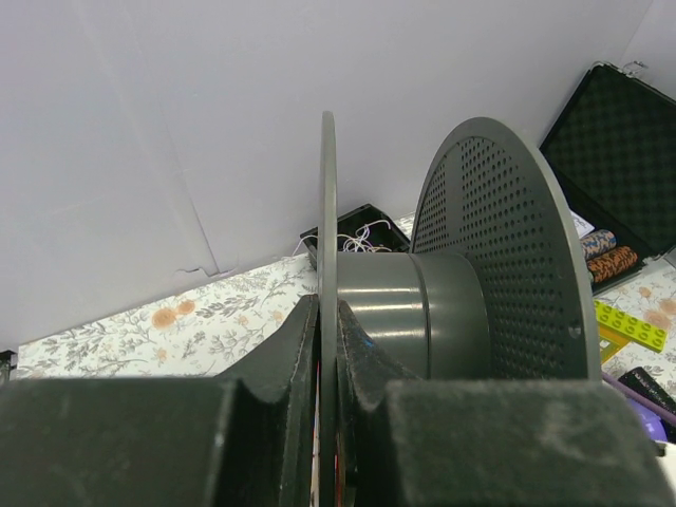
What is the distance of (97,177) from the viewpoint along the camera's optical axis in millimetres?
524

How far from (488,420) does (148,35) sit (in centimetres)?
50.8

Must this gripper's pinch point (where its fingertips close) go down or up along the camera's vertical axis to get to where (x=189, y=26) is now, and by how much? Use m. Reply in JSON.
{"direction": "up", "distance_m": 0.264}

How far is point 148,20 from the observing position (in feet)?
1.376

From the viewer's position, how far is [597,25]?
0.658 metres

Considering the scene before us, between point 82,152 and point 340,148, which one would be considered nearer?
point 82,152

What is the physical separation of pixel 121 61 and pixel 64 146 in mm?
125

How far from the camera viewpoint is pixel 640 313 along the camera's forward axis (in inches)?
26.59

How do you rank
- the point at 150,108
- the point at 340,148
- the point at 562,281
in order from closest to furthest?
the point at 562,281
the point at 150,108
the point at 340,148

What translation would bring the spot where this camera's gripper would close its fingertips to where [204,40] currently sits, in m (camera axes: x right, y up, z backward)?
(-0.137, 0.257, -0.304)

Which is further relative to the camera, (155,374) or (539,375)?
(155,374)

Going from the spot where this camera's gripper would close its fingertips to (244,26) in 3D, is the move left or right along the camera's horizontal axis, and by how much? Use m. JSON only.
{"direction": "left", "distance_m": 0.094}

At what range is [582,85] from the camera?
0.737m

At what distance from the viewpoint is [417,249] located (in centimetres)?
24.2

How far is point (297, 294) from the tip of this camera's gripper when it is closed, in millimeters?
580

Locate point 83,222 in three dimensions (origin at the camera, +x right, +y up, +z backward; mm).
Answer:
(-337, 48, -563)

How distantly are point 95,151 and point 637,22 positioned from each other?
0.864 meters

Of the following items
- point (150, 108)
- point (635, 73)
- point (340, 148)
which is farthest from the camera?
point (635, 73)

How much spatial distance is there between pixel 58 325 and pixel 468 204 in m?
0.743

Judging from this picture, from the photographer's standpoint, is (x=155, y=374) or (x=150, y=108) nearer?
(x=150, y=108)

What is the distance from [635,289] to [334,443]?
2.634 ft

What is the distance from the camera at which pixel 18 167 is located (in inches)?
18.73

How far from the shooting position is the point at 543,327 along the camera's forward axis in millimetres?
120

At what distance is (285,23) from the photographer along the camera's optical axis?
0.473m

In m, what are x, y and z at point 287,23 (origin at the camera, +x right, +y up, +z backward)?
(-0.048, 0.269, -0.474)

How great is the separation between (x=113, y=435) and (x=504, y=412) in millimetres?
30

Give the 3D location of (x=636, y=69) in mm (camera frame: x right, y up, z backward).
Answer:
(513, 315, -685)
